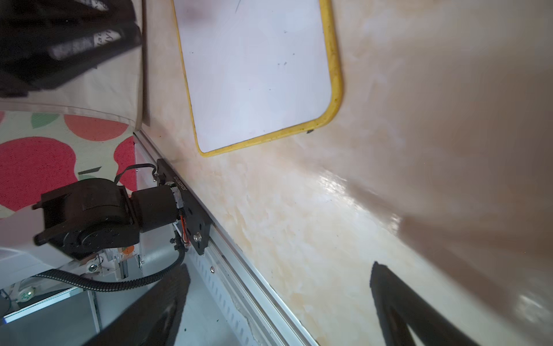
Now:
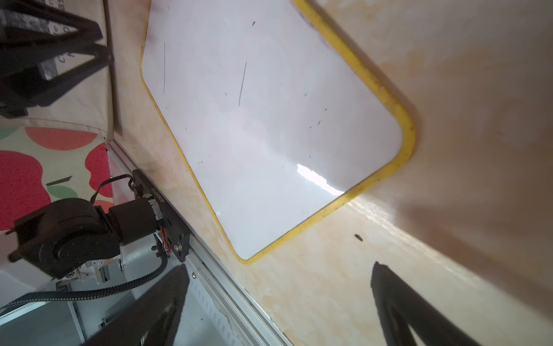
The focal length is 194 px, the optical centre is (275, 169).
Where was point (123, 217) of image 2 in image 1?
[144, 202]
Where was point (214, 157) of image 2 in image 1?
[243, 132]
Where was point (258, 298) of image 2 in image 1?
[286, 296]
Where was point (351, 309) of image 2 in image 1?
hidden
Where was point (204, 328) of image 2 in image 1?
[219, 331]
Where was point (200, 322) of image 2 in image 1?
[215, 323]
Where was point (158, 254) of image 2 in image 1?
[176, 247]
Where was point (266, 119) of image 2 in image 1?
[309, 77]
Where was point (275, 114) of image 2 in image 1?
[321, 68]
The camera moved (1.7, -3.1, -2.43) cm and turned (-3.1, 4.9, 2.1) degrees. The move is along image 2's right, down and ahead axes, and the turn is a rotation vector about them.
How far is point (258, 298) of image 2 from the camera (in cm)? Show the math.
Same point in image 1: (286, 296)
Lens distortion: small, but non-square pixels can throw off triangulation
Estimated depth ≈ 21.8 cm
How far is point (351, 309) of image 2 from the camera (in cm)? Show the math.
Same point in image 1: hidden, so can't triangulate
Estimated depth ≈ 14.8 cm
